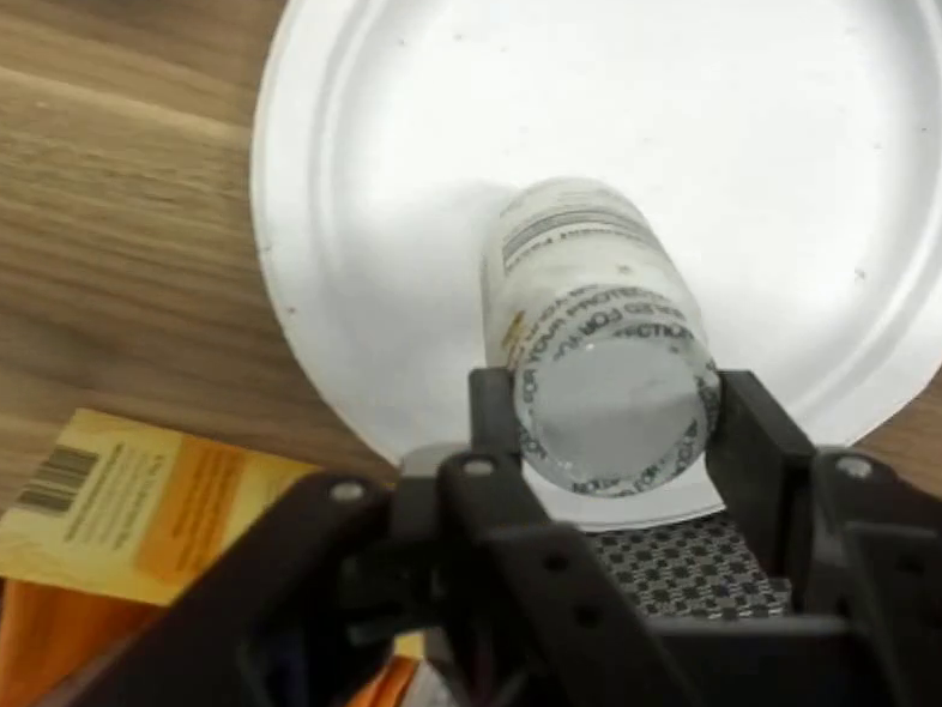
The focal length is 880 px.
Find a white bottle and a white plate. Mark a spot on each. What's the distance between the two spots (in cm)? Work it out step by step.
White bottle: at (592, 320), depth ≈ 15.9 cm
White plate: at (720, 38), depth ≈ 25.1 cm
Gap in the image plane ≈ 9.4 cm
Depth gap = 25.1 - 15.9 = 9.2 cm
Straight-line distance = sqrt(gap in the image plane^2 + depth gap^2) = sqrt(9.4^2 + 9.2^2) = 13.2 cm
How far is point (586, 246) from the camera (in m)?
0.181
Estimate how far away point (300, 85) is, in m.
0.230
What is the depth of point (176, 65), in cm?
24.4
